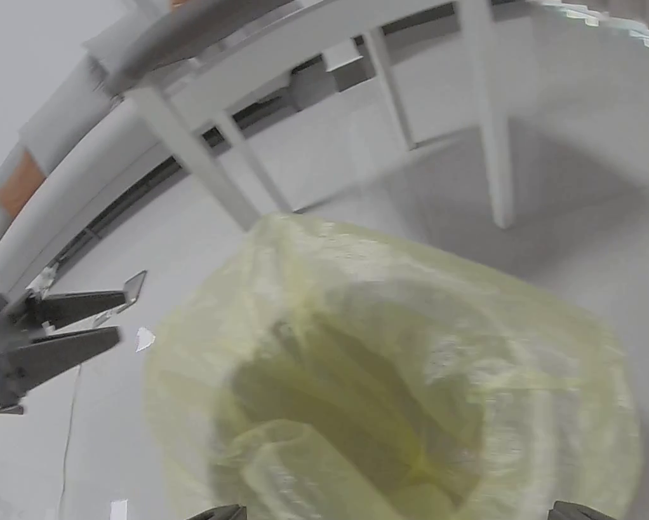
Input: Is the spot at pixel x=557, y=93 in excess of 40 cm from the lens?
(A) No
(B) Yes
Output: (B)
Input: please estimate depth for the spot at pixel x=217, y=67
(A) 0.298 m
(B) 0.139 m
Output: (A)
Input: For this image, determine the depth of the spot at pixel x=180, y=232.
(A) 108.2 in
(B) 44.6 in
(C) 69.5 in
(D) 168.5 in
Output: (B)
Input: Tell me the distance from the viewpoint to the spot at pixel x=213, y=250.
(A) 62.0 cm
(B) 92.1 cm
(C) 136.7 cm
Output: (B)
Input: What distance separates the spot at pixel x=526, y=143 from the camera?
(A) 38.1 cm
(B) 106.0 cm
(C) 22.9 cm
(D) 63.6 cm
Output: (D)
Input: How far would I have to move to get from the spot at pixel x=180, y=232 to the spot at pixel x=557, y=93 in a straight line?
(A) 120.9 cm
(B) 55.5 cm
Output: (A)
